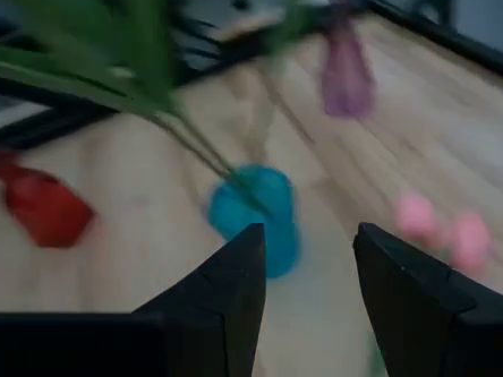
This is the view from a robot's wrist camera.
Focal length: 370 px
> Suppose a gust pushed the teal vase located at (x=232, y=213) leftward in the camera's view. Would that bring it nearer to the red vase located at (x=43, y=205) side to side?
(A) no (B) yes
(B)
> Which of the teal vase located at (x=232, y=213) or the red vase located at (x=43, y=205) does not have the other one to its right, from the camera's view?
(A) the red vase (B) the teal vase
(B)
